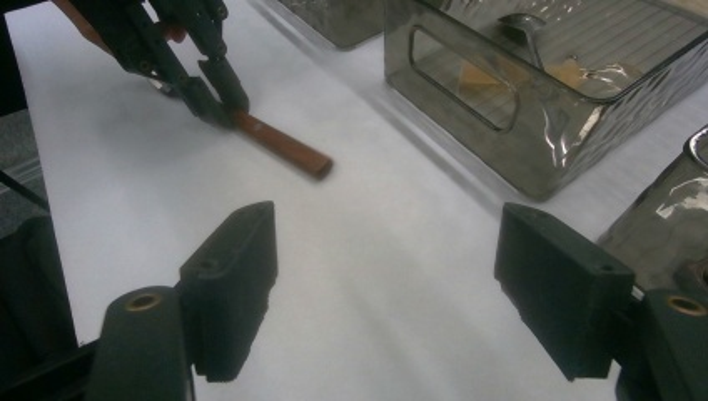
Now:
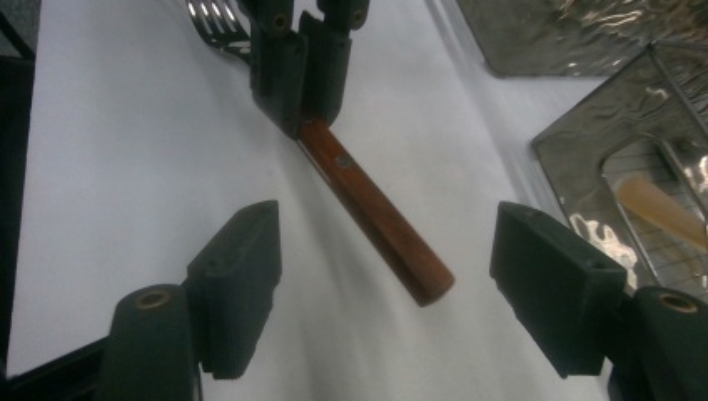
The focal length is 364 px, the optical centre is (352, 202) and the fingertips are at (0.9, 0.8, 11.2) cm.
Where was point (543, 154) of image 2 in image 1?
[397, 82]
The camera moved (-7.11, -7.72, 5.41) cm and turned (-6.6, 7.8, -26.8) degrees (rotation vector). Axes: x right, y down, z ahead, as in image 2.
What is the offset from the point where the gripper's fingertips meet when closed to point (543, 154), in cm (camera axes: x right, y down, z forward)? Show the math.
Match in image 1: (397, 82)
Lens distortion: small
With the camera's turn undone = (397, 82) rotated by (6.6, -7.8, 26.8) degrees = (410, 61)
Parallax in x = 410 - 543 = -133 px
Pixels from centre = 410 - 352 = 58 px
Depth = (focal length * move right - pixels from centre * move ahead) / parallax = (364 * (-7.11) - 58 * 5.41) / (-133) = (-2588.04 - 313.78) / (-133) = -2901.82 / (-133) = 21.8 cm
Right of the camera = (x - centre x) * depth / focal length = (543 - 352) * 21.8 / 364 = 11.4 cm
Down from the camera = (y - centre y) * depth / focal length = (154 - 202) * 21.8 / 364 = -2.9 cm
From the fingertips = (right, down, depth) - fingertips = (11.4, -2.9, 21.8) - (0.9, 0.8, 11.2) = (10.5, -3.7, 10.6) cm
Would the fingertips close on that exact spot? no
